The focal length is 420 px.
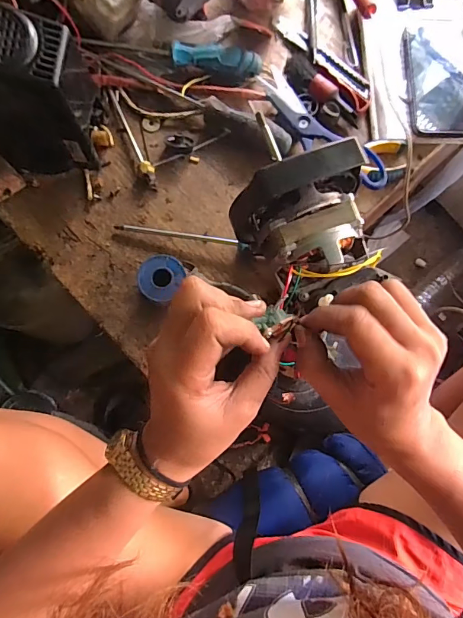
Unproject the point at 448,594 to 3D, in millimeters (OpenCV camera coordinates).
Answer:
(233, 306, 396)

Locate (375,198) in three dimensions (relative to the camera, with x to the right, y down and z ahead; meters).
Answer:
(0.185, -0.138, 0.539)

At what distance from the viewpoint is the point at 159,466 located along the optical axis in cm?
26.3

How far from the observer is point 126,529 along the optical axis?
282 mm

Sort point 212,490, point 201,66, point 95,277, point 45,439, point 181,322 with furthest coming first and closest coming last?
point 212,490 > point 201,66 > point 95,277 > point 45,439 > point 181,322

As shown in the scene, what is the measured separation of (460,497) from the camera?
0.263 metres

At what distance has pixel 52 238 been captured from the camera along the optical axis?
1.729ft

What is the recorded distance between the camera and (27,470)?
0.369 meters

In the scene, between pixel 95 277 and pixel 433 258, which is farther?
pixel 433 258

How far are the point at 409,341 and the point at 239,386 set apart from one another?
0.102 m

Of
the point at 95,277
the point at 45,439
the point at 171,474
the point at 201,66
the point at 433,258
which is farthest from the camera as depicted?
the point at 433,258

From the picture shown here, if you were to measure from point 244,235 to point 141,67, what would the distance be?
32.8 cm

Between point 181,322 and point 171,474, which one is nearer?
point 181,322

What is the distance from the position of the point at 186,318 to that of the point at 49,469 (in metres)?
0.257

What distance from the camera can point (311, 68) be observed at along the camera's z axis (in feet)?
1.829

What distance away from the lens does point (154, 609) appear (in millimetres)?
263

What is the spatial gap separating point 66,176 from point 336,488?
0.531 metres

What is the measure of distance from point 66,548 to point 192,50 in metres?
0.560

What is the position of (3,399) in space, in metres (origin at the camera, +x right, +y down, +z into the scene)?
(-0.374, 0.154, 0.704)

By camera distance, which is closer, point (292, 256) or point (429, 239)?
point (292, 256)

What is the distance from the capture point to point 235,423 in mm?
249

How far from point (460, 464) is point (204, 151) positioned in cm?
46.1

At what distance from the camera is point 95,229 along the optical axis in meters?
0.531
